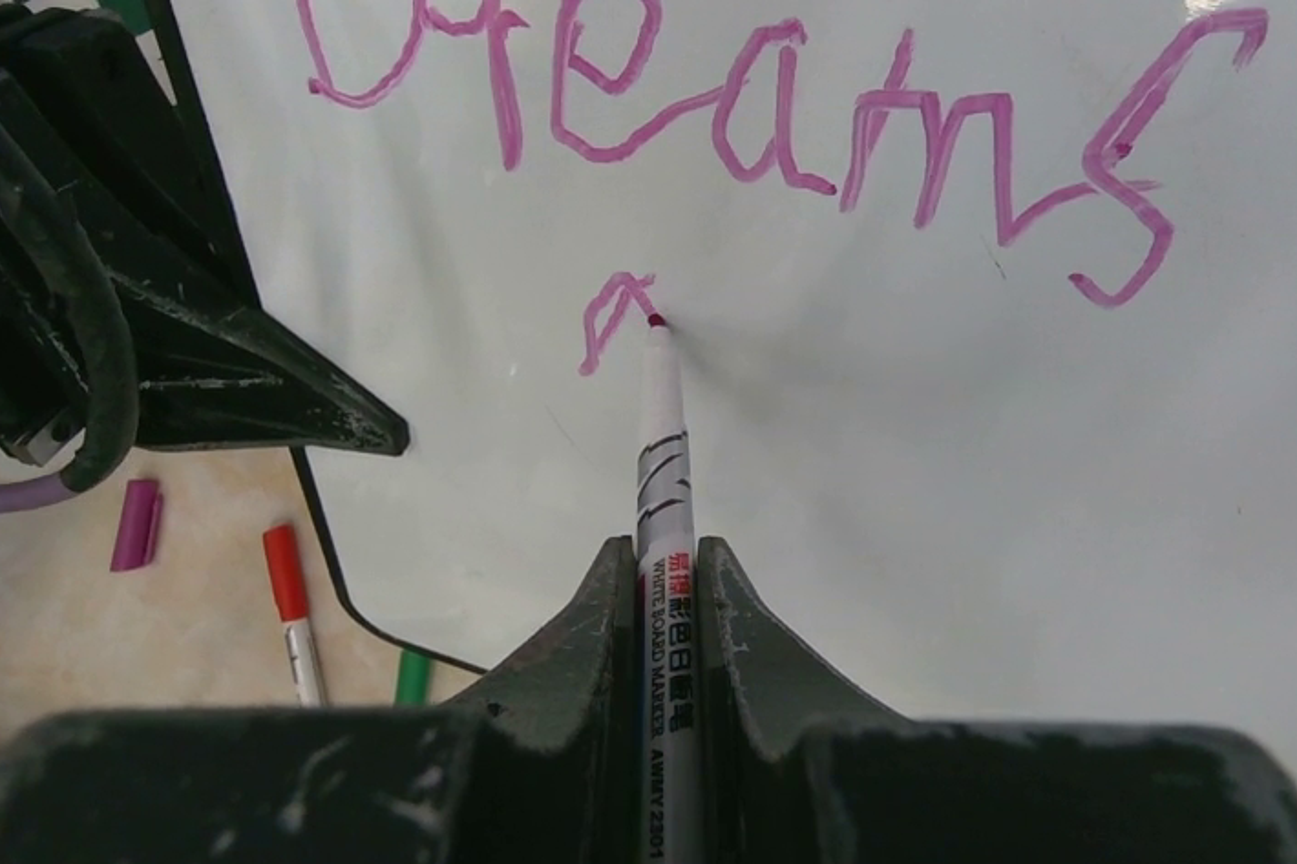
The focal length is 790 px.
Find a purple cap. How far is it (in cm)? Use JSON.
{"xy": [145, 501], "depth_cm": 35.0}
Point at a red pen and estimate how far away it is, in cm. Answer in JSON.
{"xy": [278, 537], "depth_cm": 34.4}
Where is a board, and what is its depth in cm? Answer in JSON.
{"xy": [1042, 251], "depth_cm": 14.0}
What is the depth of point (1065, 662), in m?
0.225
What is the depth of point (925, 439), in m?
0.179
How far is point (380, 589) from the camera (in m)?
0.297
